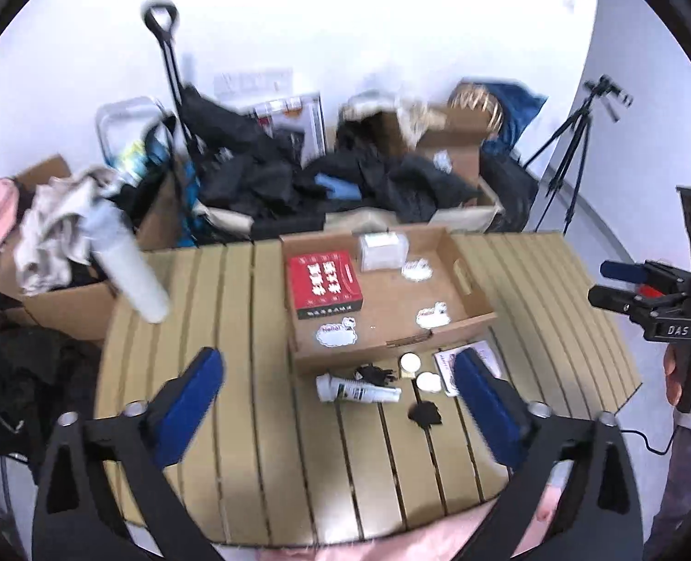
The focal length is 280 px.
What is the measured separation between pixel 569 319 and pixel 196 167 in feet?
3.041

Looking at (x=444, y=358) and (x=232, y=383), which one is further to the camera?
(x=444, y=358)

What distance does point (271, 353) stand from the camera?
0.399 metres

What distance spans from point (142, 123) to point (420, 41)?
95.3 cm

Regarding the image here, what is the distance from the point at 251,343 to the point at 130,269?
21.3cm

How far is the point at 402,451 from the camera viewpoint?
32.5cm

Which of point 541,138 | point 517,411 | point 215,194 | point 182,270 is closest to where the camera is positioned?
point 517,411

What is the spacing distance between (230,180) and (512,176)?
822mm

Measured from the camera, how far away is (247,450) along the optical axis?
308mm

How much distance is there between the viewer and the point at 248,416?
33.6 cm

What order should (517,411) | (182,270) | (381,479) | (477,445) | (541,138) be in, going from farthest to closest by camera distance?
(541,138) > (182,270) > (477,445) > (381,479) > (517,411)

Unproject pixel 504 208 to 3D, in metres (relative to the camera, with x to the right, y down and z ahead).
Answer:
(0.428, -0.190, 0.655)

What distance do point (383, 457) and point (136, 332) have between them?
437mm

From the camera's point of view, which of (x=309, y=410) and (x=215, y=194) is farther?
(x=215, y=194)

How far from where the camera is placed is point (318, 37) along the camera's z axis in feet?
1.984

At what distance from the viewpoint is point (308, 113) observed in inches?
28.70

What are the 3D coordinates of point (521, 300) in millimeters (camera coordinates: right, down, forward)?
(364, 45, 502)

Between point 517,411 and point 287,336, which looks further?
point 287,336

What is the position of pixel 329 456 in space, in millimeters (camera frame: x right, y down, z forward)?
(-18, 229, 316)

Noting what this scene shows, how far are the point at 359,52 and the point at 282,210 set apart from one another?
58.5cm

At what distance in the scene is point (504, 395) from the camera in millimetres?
75

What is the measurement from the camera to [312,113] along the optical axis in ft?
2.409

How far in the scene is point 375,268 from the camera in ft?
1.603
